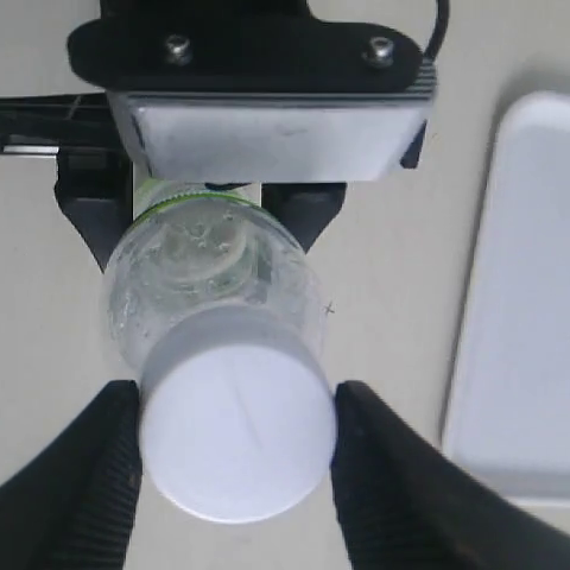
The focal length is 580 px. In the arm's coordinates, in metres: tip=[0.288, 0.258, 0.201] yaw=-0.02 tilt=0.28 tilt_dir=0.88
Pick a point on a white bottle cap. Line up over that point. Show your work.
White bottle cap: at (235, 429)
Going straight down, the gripper lands at: (156, 266)
Gap right in the image ≈ -0.004 m
Gap up in the image ≈ 0.009 m (measured parallel to the ground, though from here the point appears below the landing spot)
Image right, in the arm's axes = (cos(yaw), sin(yaw)) = (cos(-0.02), sin(-0.02)) = (1.000, -0.020)
Image up, in the arm's axes = (-sin(yaw), cos(yaw)) = (0.020, 1.000)
Move = gap right · image right + gap up · image up = -0.004 · (1.000, -0.020) + 0.009 · (0.020, 1.000) = (-0.004, 0.009) m
Goal = tip + move = (0.288, 0.258) + (-0.004, 0.009) = (0.284, 0.267) m
Length of the move = √((-0.004)² + 0.009²) = 0.010 m
Lined up to begin with (within 0.02 m)? 0.010 < 0.02, so yes
